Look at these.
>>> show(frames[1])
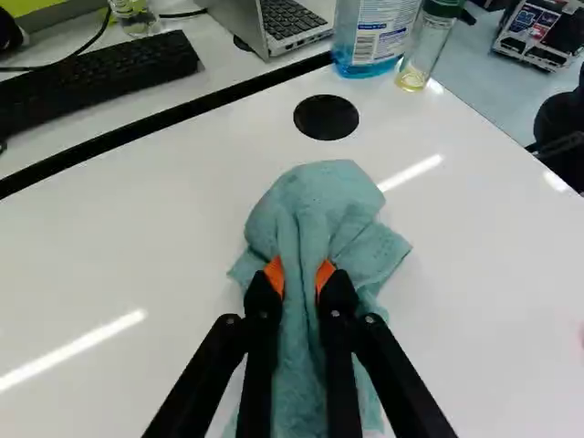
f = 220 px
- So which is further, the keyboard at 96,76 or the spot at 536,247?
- The keyboard at 96,76
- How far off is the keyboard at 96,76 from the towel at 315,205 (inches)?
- 15.2 inches
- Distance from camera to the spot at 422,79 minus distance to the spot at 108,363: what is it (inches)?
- 5.2 inches
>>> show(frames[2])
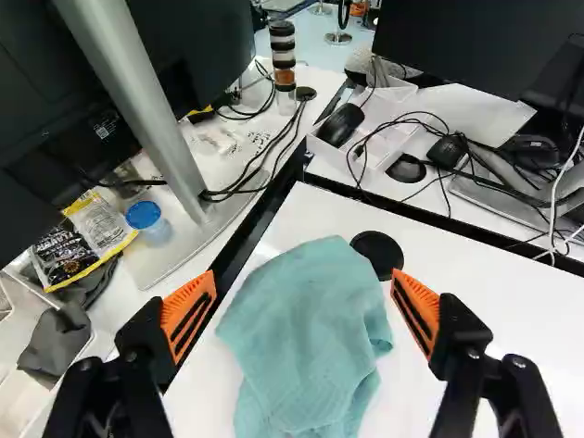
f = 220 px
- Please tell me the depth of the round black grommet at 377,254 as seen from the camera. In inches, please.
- 13.8 inches
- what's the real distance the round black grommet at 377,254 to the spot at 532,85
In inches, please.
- 13.9 inches
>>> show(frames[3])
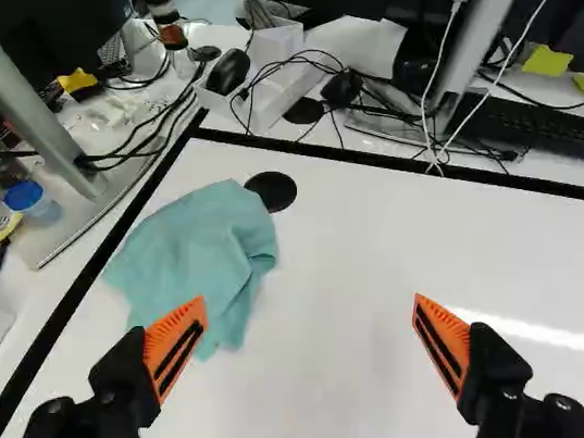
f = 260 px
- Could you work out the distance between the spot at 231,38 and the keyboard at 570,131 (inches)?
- 34.6 inches
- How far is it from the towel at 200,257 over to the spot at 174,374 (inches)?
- 7.5 inches
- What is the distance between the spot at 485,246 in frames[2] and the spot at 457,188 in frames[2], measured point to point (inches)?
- 4.7 inches
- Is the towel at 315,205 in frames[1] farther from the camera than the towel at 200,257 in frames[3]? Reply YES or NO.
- NO
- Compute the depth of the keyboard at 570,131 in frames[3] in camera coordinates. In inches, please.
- 17.7 inches
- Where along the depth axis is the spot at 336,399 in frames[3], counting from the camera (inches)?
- 10.2 inches
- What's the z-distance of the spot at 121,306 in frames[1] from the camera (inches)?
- 7.8 inches
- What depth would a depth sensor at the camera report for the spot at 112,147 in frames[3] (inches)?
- 22.7 inches
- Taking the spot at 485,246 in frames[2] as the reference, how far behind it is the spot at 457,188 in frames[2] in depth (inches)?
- 2.3 inches
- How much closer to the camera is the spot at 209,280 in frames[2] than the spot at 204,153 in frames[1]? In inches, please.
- 4.1 inches
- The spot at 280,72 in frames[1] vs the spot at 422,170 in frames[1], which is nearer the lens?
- The spot at 422,170 in frames[1]
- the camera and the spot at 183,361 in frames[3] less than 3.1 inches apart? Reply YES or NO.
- NO
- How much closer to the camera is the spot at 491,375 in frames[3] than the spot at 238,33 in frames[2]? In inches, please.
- 13.6 inches
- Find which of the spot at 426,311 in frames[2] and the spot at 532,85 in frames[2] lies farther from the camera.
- The spot at 532,85 in frames[2]
